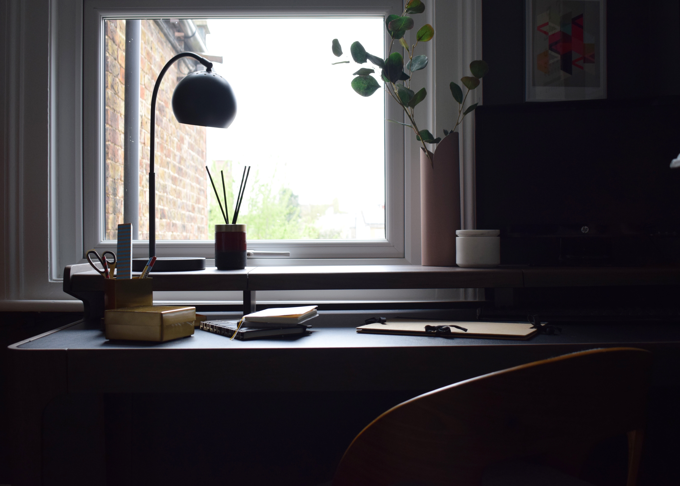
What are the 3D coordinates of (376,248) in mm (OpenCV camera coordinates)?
(141, 23, 1600)

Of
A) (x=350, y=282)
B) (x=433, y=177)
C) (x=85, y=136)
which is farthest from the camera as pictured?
(x=85, y=136)

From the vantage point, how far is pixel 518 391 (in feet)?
1.70

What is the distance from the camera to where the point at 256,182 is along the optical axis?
1.63 m

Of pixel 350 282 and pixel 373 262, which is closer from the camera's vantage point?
pixel 350 282

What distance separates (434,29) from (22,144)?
59.1 inches

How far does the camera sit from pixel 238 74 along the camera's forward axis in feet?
5.40

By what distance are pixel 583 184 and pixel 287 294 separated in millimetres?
1012

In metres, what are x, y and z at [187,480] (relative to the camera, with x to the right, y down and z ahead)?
(-0.52, 0.81, 1.42)

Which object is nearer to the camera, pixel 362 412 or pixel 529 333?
pixel 529 333

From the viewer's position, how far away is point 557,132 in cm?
125

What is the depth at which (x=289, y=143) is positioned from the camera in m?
1.64

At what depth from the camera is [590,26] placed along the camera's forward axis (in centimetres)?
145

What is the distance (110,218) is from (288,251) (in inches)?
28.0

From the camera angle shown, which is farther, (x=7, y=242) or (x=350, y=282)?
(x=7, y=242)

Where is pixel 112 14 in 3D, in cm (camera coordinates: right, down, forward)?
(-87, -87, 160)

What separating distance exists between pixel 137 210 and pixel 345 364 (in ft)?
4.06

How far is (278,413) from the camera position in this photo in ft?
4.65

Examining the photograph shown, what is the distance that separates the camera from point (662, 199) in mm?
1202

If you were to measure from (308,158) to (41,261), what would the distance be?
1.02 meters

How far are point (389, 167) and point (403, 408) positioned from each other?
1178 mm

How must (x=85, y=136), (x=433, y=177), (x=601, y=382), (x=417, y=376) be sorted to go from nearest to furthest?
(x=601, y=382) → (x=417, y=376) → (x=433, y=177) → (x=85, y=136)

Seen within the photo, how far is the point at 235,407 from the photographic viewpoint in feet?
4.64
